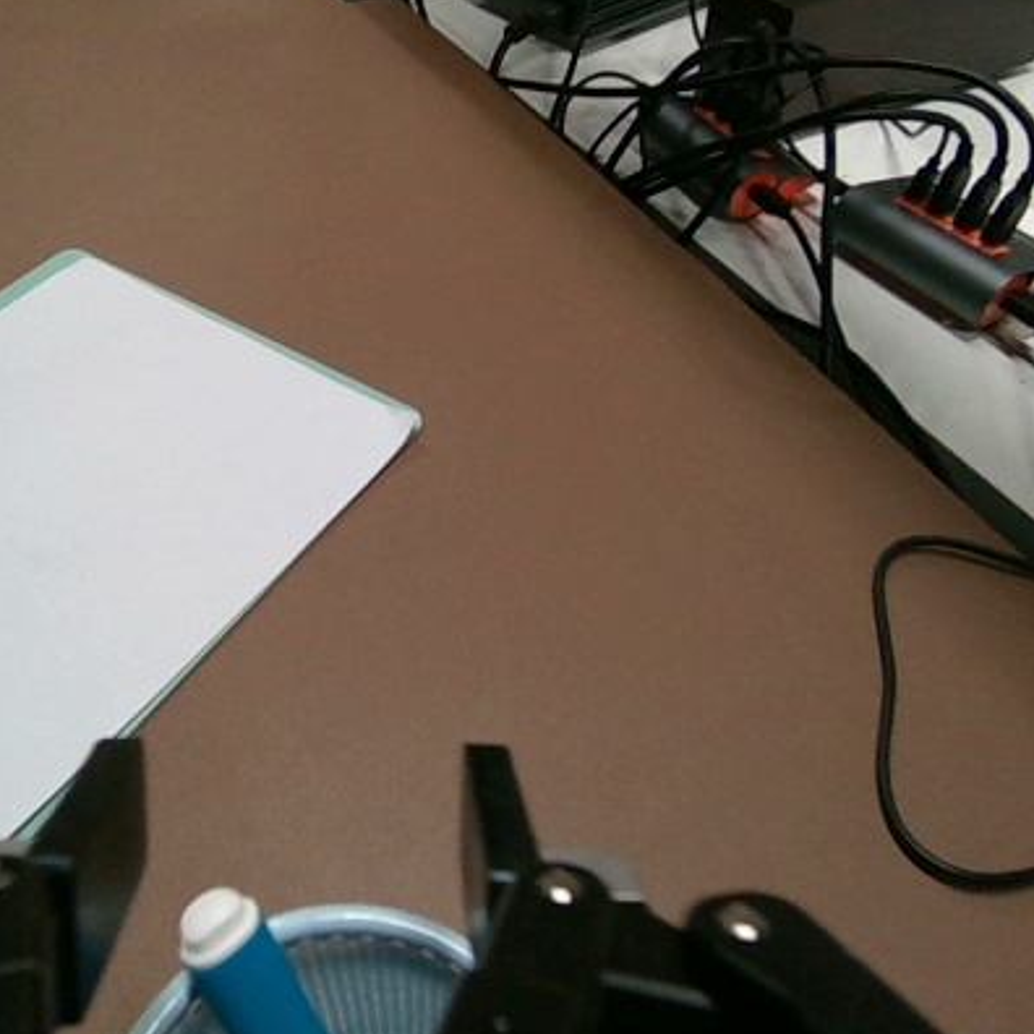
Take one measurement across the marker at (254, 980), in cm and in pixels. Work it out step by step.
Physical size ~ 1.5 cm
Edge pixels: (207, 1007), (289, 961)
Size in pixels = sqrt((289 - 207)**2 + (1007 - 961)**2) = 94 px
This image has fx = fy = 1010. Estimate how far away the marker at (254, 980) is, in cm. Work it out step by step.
Distance from the camera = focal length * physical size / size in pixels = 1010 * 1.5 / 94 = 16.1 cm
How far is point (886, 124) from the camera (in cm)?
61.4
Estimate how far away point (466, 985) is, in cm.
9.2
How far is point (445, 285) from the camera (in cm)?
49.6
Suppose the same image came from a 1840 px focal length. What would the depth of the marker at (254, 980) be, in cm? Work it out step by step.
Distance from the camera = focal length * physical size / size in pixels = 1840 * 1.5 / 94 = 29.4 cm
